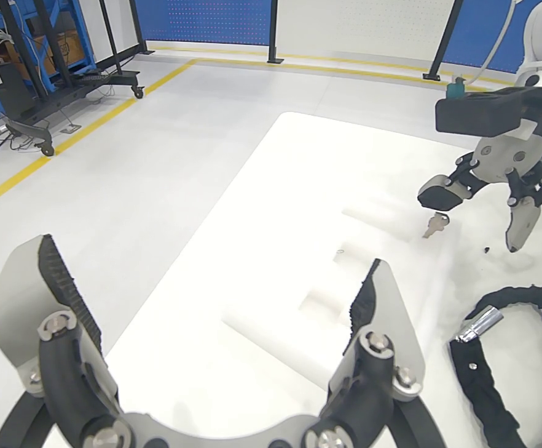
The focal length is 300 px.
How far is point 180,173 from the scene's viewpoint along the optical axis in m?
1.547

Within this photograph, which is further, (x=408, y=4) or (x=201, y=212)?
(x=408, y=4)

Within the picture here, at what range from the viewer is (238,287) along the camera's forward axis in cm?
33.9

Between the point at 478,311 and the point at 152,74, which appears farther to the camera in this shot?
the point at 152,74

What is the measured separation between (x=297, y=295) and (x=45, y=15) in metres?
2.510

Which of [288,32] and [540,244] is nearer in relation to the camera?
[540,244]

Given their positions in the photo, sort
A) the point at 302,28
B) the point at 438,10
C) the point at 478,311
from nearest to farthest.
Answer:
the point at 478,311 < the point at 438,10 < the point at 302,28

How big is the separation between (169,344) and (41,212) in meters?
1.384

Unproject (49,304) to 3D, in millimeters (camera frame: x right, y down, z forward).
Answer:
(-66, 24, 77)

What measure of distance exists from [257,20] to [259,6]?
115mm

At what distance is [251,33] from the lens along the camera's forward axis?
2.929m

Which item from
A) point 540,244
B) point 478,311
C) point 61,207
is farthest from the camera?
point 61,207

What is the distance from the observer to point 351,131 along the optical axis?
28.10 inches

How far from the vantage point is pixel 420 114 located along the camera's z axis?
2.229 m

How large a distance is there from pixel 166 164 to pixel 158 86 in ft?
4.354

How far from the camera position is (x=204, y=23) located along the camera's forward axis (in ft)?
9.656

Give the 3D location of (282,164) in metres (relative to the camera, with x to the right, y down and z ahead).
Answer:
(0.021, -0.113, 0.588)

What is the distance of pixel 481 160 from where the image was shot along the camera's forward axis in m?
0.365

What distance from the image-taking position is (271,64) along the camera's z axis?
2962mm

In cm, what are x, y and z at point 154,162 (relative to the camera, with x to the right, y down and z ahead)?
(-66.0, -35.7, 162.5)

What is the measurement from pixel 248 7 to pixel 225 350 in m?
3.261

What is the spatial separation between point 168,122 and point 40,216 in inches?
43.01

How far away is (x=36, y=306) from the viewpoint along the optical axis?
0.075 meters
